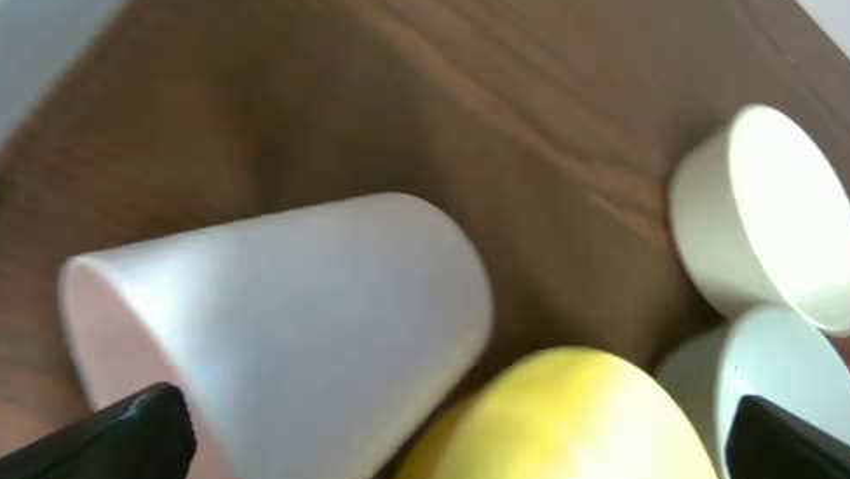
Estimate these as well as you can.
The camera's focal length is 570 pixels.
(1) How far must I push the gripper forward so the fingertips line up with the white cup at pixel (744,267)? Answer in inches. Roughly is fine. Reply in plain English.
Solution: Still 6 in.
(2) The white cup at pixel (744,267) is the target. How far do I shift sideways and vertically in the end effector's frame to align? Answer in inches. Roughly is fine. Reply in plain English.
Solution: Move 5 in right and 2 in down.
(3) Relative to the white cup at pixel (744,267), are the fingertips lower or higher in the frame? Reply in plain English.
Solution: In the frame, the fingertips appear lower than the white cup at pixel (744,267).
